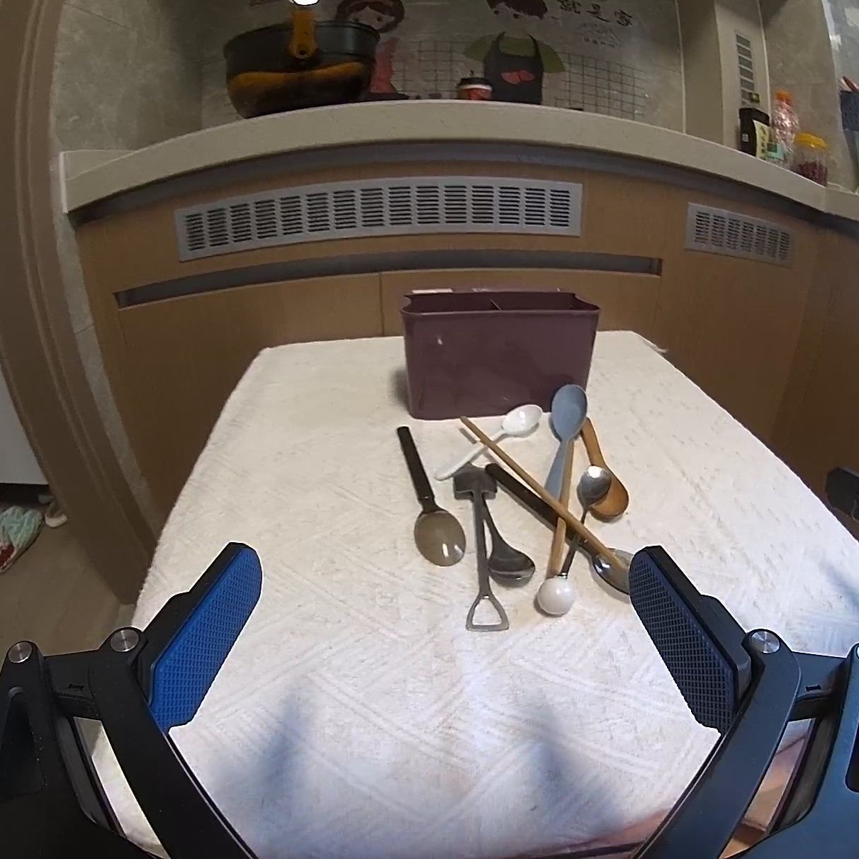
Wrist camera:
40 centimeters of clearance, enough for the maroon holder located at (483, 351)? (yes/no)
yes
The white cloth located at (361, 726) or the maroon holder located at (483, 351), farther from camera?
the maroon holder
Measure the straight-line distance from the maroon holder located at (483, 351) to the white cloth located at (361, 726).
12.2 inches
